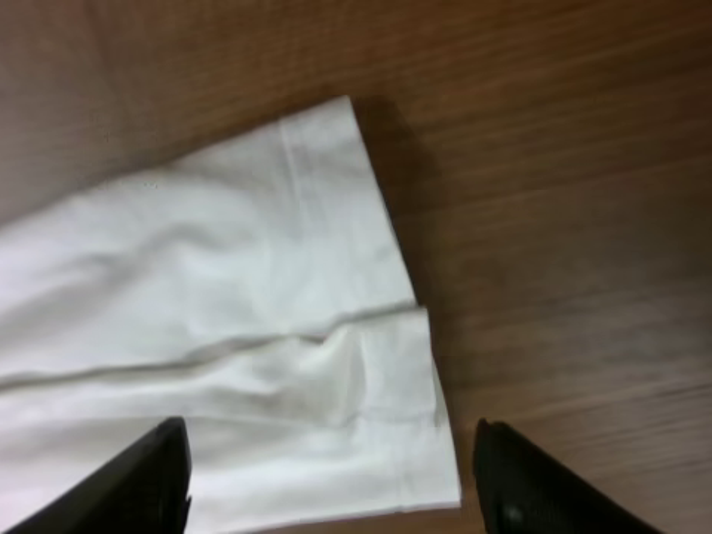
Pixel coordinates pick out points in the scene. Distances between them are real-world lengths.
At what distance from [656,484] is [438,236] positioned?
0.149 m

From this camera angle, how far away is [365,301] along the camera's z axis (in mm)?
197

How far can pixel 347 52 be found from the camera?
0.174m

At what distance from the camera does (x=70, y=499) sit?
0.200 ft

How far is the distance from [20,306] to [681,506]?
0.303m

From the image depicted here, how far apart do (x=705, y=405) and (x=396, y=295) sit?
0.138 metres

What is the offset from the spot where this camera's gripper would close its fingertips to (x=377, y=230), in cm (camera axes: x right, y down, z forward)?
(1.1, -4.9, 9.4)

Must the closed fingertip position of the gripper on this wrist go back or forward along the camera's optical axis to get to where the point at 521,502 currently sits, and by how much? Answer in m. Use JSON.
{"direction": "back", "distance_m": 0.020}

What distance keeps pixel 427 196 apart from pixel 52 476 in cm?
21.7

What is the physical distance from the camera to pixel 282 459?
0.709 feet

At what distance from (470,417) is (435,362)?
3.0 centimetres

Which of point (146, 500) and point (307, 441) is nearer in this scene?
point (146, 500)

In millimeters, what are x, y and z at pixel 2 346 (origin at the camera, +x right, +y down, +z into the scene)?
(-157, 35, 207)

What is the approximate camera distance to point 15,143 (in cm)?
18.5

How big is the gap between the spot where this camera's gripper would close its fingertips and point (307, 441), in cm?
12.8

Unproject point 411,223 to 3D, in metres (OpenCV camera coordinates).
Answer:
(0.022, -0.017, 0.188)

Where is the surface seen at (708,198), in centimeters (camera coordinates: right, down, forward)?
(13.2, -2.6, 18.2)

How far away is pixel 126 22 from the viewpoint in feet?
0.568

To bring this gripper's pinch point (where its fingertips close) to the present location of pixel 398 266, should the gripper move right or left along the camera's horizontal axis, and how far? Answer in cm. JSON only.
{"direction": "right", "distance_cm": 2.0}

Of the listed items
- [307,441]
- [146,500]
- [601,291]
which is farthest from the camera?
[307,441]

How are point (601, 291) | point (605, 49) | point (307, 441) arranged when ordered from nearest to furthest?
point (605, 49) → point (601, 291) → point (307, 441)

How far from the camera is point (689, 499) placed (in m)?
0.215

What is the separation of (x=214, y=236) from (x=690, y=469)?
0.226 metres

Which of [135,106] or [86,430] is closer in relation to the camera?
[135,106]

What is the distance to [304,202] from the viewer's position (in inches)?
7.38

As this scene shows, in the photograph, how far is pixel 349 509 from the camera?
0.222 metres

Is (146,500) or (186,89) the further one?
(186,89)
